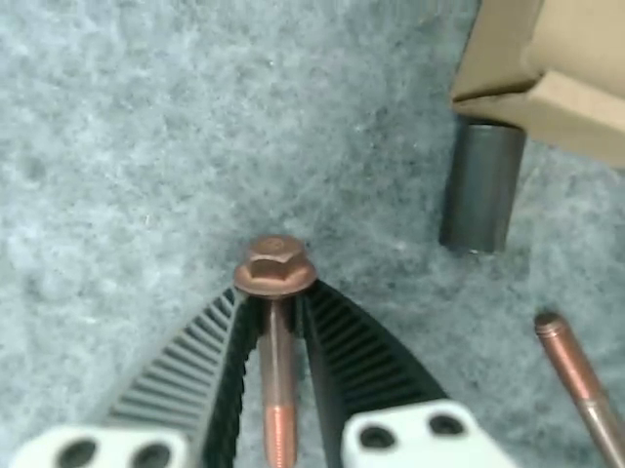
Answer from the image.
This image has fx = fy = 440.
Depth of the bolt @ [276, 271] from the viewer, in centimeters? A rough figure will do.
That's 11 cm.
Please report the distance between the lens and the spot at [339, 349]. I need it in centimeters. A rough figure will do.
The camera is 10 cm from the spot at [339, 349].
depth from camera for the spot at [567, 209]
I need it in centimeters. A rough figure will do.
About 13 cm from the camera.
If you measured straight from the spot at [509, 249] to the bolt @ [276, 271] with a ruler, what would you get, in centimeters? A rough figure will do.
Around 7 cm, point to point.
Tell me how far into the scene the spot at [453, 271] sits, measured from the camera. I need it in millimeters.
The spot at [453, 271] sits about 130 mm away.
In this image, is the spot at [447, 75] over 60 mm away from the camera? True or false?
true
